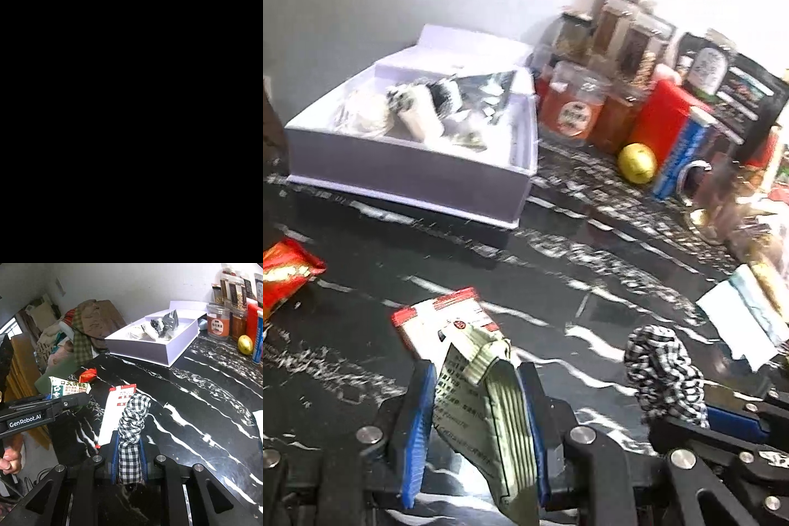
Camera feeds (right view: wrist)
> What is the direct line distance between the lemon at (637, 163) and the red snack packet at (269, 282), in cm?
44.1
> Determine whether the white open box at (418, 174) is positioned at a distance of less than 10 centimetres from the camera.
no
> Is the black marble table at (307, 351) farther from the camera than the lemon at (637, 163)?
no
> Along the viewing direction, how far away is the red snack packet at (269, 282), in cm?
15.8
